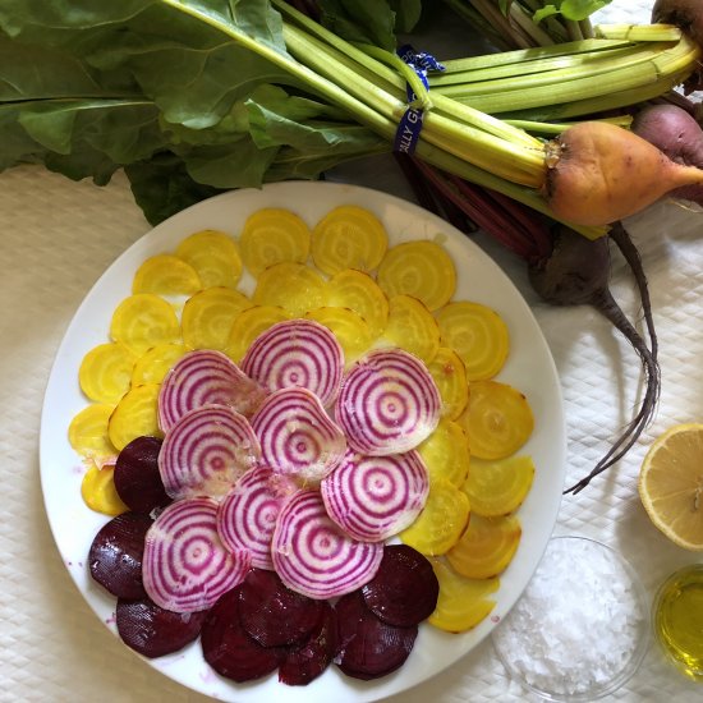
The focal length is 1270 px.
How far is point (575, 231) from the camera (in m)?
0.634
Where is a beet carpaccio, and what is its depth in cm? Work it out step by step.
Location: (299, 451)
Edge pixels: (215, 670), (384, 229)
Span in the image = √((384 - 215)² + (670 - 229)²) = 472 px
True span ≈ 23.5 cm
Distance from the camera = focal length × true span / span in the image = 1270 × 23.5 / 472 = 63.2 cm
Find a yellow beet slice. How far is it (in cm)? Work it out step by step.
Location: (474, 338)
Edge pixels: (450, 303), (497, 371)
Span in the image = √((497 - 450)² + (371 - 303)²) = 83 px
True span ≈ 4.2 cm
Distance from the camera = focal length × true span / span in the image = 1270 × 4.2 / 83 = 64.3 cm
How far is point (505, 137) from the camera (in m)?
0.598
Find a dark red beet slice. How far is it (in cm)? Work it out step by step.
Location: (234, 643)
Edge pixels: (211, 609), (258, 678)
Span in the image = √((258 - 211)² + (678 - 609)²) = 83 px
True span ≈ 4.1 cm
Distance from the camera = focal length × true span / span in the image = 1270 × 4.1 / 83 = 62.7 cm
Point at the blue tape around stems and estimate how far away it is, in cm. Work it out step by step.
Location: (413, 113)
Edge pixels: (405, 152), (422, 51)
Span in the image = √((422 - 405)² + (152 - 51)²) = 102 px
True span ≈ 4.9 cm
Distance from the camera = focal length × true span / span in the image = 1270 × 4.9 / 102 = 61.0 cm
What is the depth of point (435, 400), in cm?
63.2
